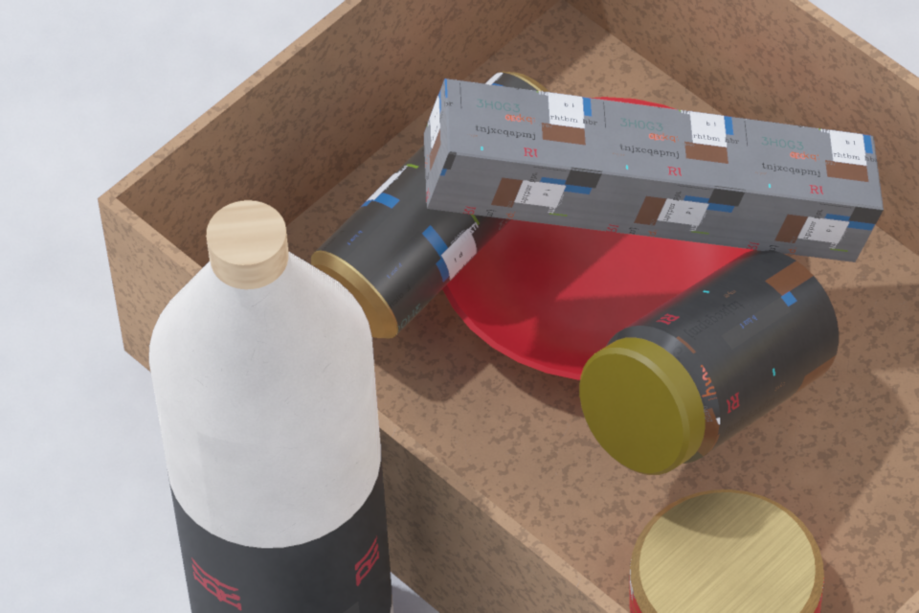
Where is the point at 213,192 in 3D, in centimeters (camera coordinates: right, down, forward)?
(-11.3, -5.3, 170.7)

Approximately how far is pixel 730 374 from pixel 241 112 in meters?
0.26

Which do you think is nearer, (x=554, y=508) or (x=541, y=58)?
(x=554, y=508)

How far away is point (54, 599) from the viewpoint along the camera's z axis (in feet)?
5.47

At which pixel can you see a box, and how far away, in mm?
[650,171], 1619 mm

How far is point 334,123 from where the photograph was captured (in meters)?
1.75

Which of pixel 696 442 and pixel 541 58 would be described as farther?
pixel 541 58

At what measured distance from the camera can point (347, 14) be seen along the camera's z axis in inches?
67.08

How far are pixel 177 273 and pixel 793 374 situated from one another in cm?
27.5

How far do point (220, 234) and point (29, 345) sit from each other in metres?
0.37

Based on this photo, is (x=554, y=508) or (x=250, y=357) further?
(x=554, y=508)

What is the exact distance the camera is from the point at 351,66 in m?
1.74

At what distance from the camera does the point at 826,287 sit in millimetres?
1750

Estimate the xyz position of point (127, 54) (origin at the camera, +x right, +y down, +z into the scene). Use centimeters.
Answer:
(-16.5, -12.6, 184.6)

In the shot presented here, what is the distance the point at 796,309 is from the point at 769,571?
4.56 inches

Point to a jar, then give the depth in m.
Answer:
(708, 362), 1.593 m

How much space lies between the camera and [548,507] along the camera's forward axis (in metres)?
1.68

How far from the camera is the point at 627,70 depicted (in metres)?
1.83

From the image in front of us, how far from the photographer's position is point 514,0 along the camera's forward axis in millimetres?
1819
